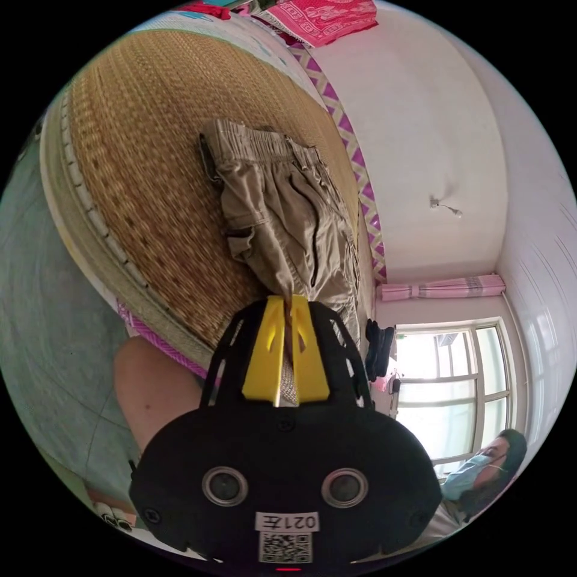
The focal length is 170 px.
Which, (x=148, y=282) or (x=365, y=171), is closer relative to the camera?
(x=148, y=282)

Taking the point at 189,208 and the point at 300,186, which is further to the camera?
the point at 300,186

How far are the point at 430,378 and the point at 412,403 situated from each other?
0.583 metres

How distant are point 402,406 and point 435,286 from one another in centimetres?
246.9

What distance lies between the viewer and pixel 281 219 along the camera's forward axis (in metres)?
0.342

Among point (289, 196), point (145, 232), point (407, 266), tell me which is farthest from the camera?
point (407, 266)

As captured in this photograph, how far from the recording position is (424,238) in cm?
258.2

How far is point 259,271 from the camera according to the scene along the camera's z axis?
10.76 inches

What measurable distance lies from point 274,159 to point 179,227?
0.968 ft

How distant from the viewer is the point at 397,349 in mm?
2925

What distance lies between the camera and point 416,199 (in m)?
2.116

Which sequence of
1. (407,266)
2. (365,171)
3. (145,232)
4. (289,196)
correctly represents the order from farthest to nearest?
(407,266), (365,171), (289,196), (145,232)

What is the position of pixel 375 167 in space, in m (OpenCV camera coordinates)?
(1.316, -1.960, 2.005)

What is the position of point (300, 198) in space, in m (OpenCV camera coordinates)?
(0.024, -0.234, 0.375)

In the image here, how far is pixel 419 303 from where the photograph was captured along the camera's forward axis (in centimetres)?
302.3

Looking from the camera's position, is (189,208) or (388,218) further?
(388,218)

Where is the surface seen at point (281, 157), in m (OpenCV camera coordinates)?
(-0.023, -0.345, 0.347)

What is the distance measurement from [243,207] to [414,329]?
385.0cm

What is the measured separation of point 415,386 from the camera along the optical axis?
91.30 inches

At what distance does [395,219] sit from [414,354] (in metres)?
2.626

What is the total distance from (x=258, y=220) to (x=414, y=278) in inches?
167.58

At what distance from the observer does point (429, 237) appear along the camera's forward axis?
98.39 inches

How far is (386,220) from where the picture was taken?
8.663 ft
